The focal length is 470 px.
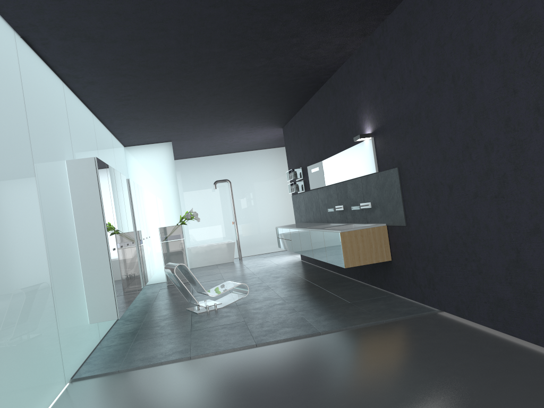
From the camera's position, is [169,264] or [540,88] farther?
[169,264]

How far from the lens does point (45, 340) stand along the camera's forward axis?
4558 millimetres

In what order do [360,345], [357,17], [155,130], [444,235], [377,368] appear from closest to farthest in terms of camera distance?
[377,368]
[360,345]
[444,235]
[357,17]
[155,130]

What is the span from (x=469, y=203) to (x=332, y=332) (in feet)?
7.02

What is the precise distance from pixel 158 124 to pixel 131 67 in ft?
12.9

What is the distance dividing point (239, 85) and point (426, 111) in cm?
384

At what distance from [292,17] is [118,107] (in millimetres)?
4251

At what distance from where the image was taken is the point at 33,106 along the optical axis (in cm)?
523

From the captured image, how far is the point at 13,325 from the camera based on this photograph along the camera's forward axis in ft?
12.6

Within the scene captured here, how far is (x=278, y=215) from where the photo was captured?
17217mm

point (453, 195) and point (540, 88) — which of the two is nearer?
point (540, 88)

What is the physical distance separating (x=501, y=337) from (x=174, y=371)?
3322 mm

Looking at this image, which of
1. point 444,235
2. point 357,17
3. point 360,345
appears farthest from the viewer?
point 357,17

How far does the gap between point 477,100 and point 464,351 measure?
7.80 feet

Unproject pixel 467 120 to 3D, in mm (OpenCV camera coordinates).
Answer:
(1957, -939, 4708)

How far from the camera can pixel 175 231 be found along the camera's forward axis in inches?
476

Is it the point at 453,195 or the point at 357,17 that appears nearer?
the point at 453,195

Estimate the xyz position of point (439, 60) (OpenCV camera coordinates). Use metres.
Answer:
(1.80, -1.65, 5.05)

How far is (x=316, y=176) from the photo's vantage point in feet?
33.7

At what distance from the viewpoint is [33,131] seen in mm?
5105

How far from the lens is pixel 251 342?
220 inches

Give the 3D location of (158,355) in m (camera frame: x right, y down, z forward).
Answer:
(-1.35, 1.68, 5.61)

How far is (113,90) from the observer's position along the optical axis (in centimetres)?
753
